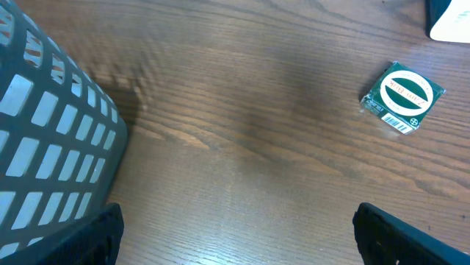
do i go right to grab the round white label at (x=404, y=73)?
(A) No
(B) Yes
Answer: (B) Yes
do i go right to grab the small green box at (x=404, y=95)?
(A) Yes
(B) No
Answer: (A) Yes
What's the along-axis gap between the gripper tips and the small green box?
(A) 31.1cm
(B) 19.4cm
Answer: (B) 19.4cm
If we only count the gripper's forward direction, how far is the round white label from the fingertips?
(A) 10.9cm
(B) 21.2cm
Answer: (B) 21.2cm
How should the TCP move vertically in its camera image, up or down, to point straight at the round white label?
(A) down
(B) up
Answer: (B) up
